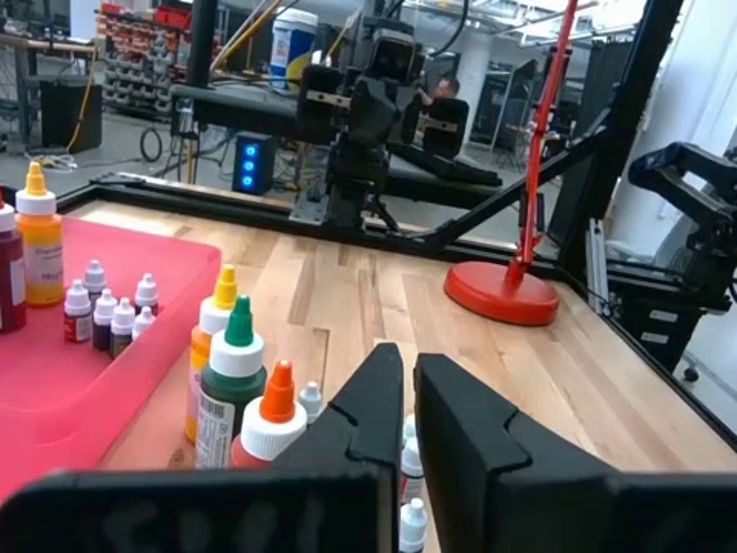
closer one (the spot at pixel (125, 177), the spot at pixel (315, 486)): The spot at pixel (315, 486).
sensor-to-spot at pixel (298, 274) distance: 600 mm.
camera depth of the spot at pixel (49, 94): 3424 mm.
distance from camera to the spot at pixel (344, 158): 700 mm.
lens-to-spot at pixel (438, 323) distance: 556 mm.
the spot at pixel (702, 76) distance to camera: 3197 mm.
